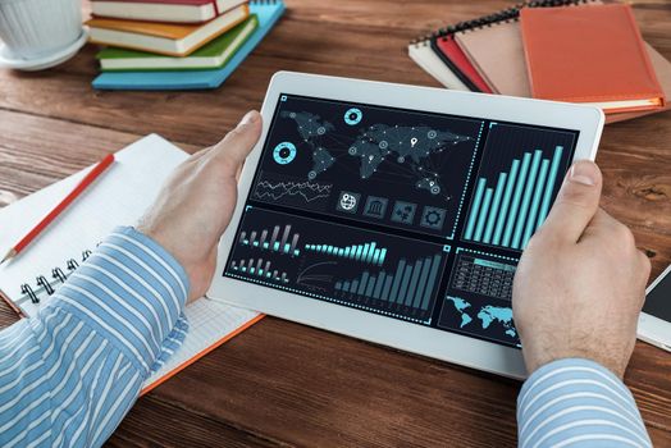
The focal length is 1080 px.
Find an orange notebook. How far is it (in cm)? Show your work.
Pixel: (589, 58)
Edges: (520, 23), (663, 92)
Size in the image = sqrt((663 - 520)^2 + (92 - 23)^2) = 159 px
Actual size: about 13.5 cm
Depth = focal length * actual size / size in the image = 1080 * 13.5 / 159 = 91.7 cm
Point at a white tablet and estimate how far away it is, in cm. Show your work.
Pixel: (396, 210)
Edges: (223, 237), (592, 156)
Size in the image = sqrt((592 - 223)^2 + (237 - 156)^2) = 378 px
Actual size: about 27.3 cm
Depth = focal length * actual size / size in the image = 1080 * 27.3 / 378 = 78.0 cm
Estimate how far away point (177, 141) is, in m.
0.960
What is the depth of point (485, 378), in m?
0.725
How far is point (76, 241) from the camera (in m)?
0.858
